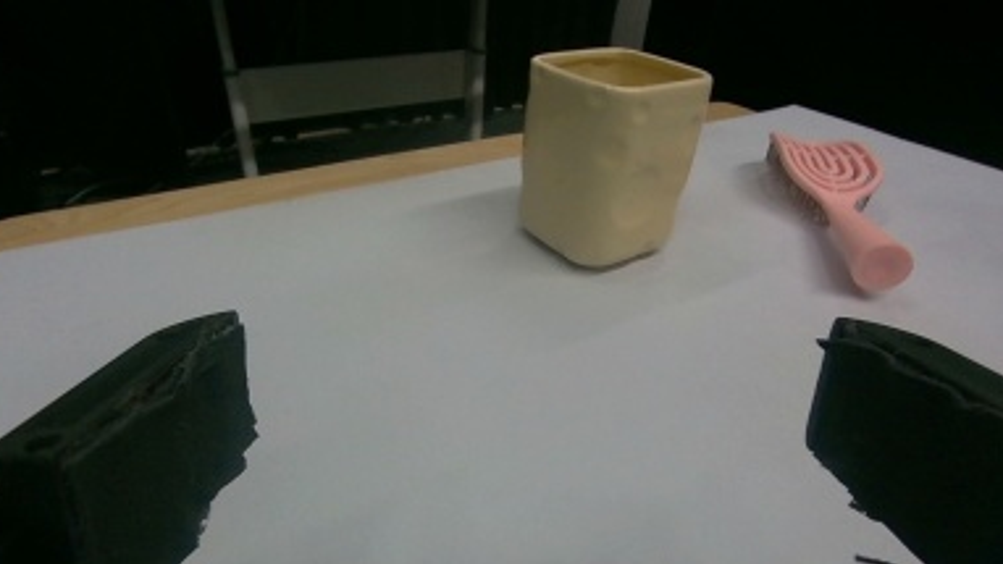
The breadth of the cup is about 10cm.
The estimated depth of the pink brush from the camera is 43cm.
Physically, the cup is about 14cm in length.
